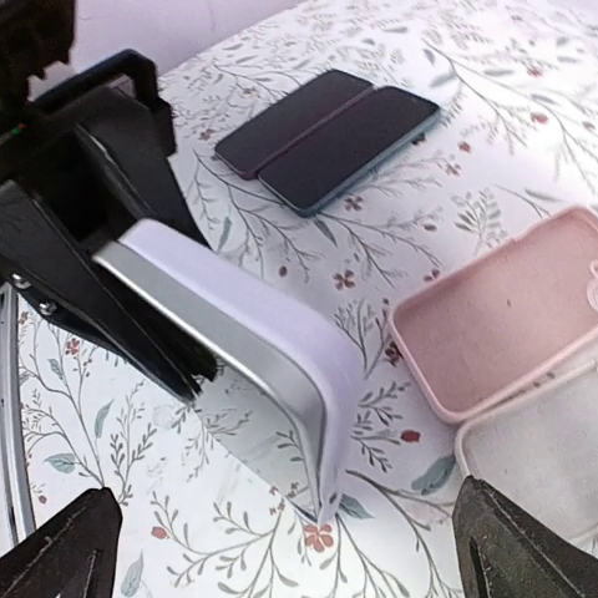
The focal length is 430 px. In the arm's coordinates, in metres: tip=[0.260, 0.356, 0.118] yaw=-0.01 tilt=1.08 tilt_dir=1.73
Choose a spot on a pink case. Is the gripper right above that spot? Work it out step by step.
Pink case: at (508, 317)
Spot straight below the gripper: (356, 530)
Gap right in the image ≈ 0.094 m
Gap up in the image ≈ 0.095 m
Image right, in the arm's axes = (cos(yaw), sin(yaw)) = (cos(-0.01), sin(-0.01)) = (1.000, -0.010)
Image up, in the arm's axes = (-sin(yaw), cos(yaw)) = (0.010, 1.000)
Move = gap right * image right + gap up * image up = 0.094 * (1.000, -0.010) + 0.095 * (0.010, 1.000) = (0.095, 0.094) m
New position = tip + move = (0.260, 0.356) + (0.095, 0.094) = (0.355, 0.450) m
Distance to move = sqrt(0.095^2 + 0.094^2) = 0.134 m
Lined up (within 0.02 m)? 0.134 >= 0.02, so no
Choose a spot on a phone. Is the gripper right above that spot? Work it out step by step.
Phone: at (390, 117)
Spot straight below the gripper: (356, 530)
Gap right in the image ≈ 0.064 m
Gap up in the image ≈ 0.280 m
Image right, in the arm's axes = (cos(yaw), sin(yaw)) = (cos(-0.01), sin(-0.01)) = (1.000, -0.010)
Image up, in the arm's axes = (-sin(yaw), cos(yaw)) = (0.010, 1.000)
Move = gap right * image right + gap up * image up = 0.064 * (1.000, -0.010) + 0.280 * (0.010, 1.000) = (0.067, 0.279) m
New position = tip + move = (0.260, 0.356) + (0.067, 0.279) = (0.327, 0.635) m
Distance to move = sqrt(0.067^2 + 0.279^2) = 0.287 m
Lined up (within 0.02 m)? 0.287 >= 0.02, so no
